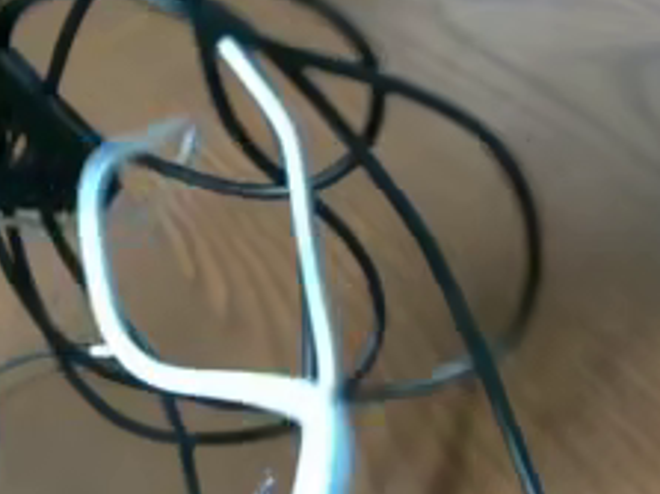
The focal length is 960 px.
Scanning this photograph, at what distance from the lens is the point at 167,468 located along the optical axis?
42.8cm

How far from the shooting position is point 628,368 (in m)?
0.375

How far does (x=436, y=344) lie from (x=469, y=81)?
214 mm

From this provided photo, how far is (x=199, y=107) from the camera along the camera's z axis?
71.3cm

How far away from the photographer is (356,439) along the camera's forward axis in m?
0.397

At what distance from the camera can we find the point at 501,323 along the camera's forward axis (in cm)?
41.9

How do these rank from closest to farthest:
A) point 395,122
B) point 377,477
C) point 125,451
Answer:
point 377,477 → point 125,451 → point 395,122

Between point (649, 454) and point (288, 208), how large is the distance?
26.9cm

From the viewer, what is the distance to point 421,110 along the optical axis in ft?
1.909

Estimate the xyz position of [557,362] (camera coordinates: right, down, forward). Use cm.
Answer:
(8.7, 4.5, 38.9)

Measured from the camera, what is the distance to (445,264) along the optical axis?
459mm

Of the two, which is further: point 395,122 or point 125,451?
point 395,122

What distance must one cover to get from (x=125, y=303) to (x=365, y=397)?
0.193m

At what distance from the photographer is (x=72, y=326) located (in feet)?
1.815

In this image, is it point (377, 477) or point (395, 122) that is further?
point (395, 122)

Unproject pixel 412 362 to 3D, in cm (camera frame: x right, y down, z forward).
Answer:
(3.4, 5.0, 42.1)

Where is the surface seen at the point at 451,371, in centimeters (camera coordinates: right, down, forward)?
(4.8, 5.2, 40.7)

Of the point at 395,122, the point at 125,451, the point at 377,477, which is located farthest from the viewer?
the point at 395,122

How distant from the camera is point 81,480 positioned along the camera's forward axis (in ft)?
1.453

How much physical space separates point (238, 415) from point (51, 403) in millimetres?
128

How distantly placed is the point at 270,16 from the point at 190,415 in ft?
1.446

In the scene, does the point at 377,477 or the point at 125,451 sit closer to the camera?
the point at 377,477

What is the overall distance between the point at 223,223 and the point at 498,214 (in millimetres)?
173
